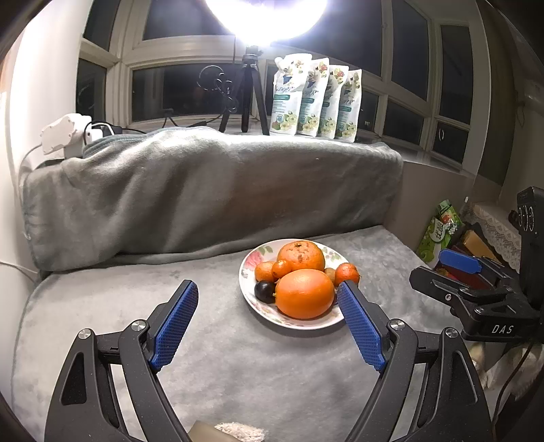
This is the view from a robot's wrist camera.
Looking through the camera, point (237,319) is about 259 millimetres away.
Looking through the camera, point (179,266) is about 332 millimetres away.
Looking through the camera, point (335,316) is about 245 millimetres away.
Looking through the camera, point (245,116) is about 428 millimetres away.
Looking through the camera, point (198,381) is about 177 millimetres away.
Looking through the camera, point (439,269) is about 606 millimetres away.
